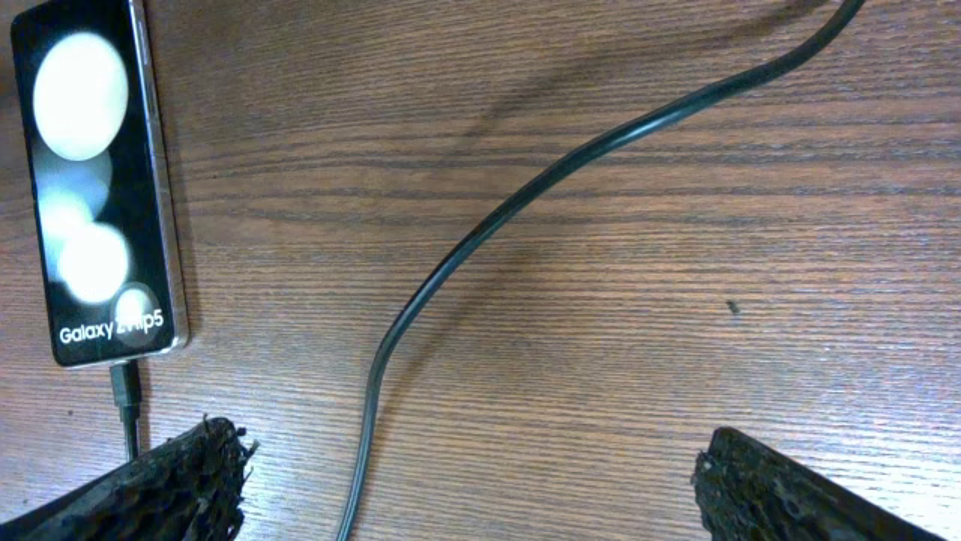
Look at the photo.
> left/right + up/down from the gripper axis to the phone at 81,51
Left 17.8 cm, up 7.0 cm
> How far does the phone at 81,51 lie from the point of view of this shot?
21.7 cm
